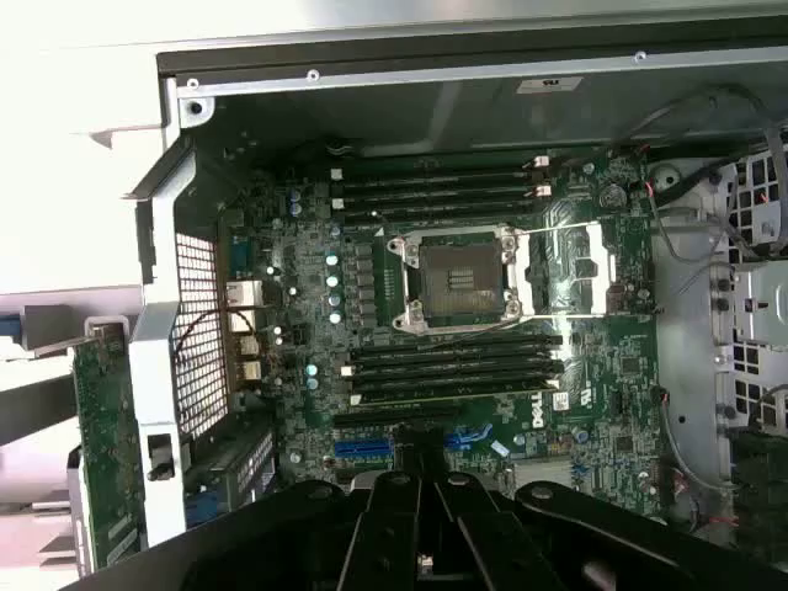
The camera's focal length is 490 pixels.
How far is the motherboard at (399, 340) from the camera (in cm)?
35.4
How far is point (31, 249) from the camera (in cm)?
36.7
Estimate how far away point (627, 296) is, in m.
0.35
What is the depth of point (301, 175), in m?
0.35
